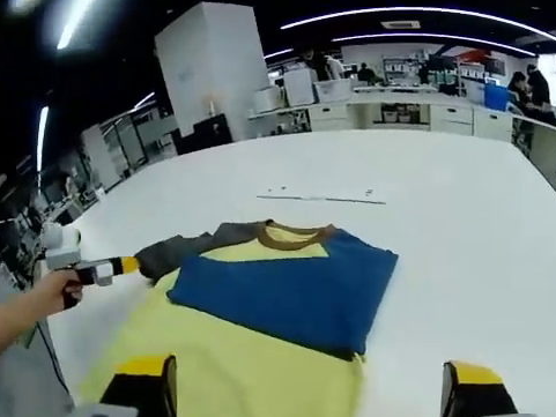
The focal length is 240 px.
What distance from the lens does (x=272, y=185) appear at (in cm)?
60.9

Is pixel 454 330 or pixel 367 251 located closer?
pixel 454 330

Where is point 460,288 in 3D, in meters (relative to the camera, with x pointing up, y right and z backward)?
(-0.086, 0.212, -0.215)

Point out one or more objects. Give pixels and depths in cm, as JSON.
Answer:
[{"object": "grey sleeve", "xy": [172, 254], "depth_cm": 42.4}, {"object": "yellow T-shirt", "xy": [236, 350], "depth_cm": 23.0}, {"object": "white pillar", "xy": [219, 67], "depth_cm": 242.8}]

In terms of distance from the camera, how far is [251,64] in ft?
9.167

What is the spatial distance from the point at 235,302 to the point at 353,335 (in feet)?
0.511

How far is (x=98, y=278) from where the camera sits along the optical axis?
297mm

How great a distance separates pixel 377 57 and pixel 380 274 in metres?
6.129

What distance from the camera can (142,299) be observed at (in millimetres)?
354

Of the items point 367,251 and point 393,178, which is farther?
point 393,178

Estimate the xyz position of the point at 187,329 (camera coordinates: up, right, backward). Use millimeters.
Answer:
(-150, -121, -271)

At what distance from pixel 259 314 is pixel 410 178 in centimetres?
42.2

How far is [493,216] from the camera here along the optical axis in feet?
0.979

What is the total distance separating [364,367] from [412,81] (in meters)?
6.137

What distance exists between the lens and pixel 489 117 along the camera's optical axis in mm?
1408

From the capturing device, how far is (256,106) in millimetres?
2583

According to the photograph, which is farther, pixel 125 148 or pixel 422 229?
pixel 125 148

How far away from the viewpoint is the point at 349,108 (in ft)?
7.088
